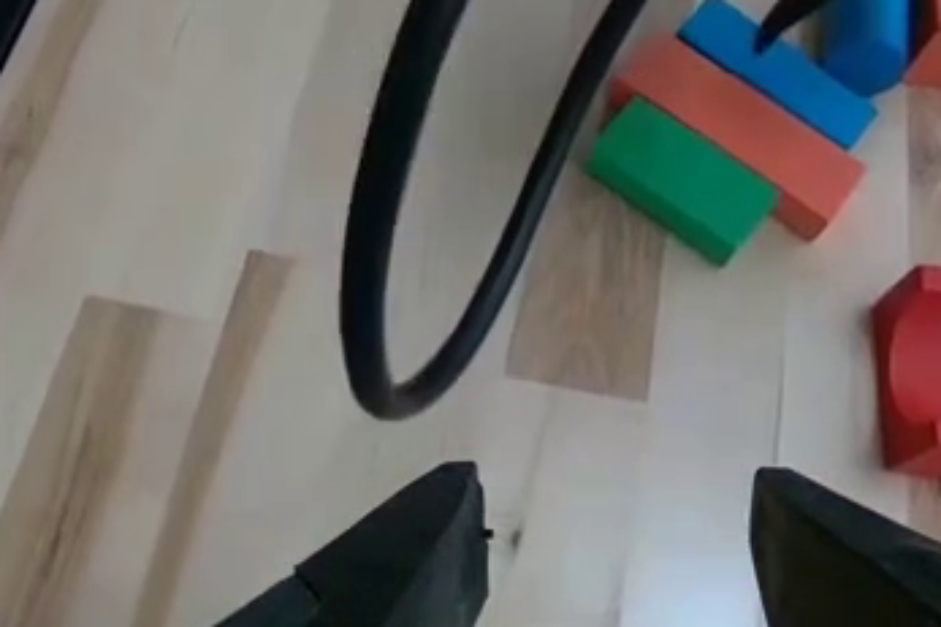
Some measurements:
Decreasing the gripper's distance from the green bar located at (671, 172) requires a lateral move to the right.
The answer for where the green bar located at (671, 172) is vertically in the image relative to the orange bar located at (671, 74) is down.
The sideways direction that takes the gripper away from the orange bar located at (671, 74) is left.
